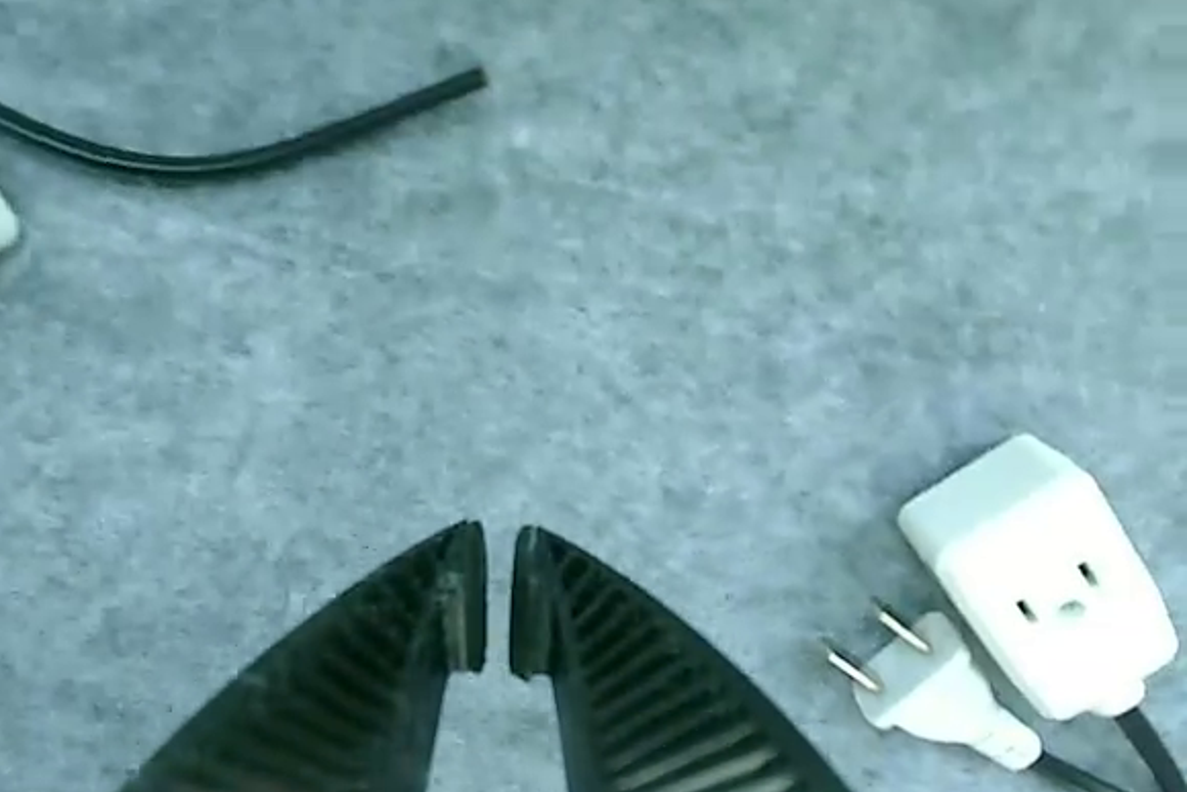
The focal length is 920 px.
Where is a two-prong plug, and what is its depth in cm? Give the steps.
Location: (926, 690)
Edge pixels: (896, 727), (977, 665)
Apparent size = sqrt((977 - 896)^2 + (727 - 665)^2) = 102 px
True size: about 1.9 cm
Distance from the camera = focal length * true size / apparent size = 920 * 1.9 / 102 = 17.1 cm
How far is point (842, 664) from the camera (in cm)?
18.3
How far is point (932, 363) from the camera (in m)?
0.168
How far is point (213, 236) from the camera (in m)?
0.160
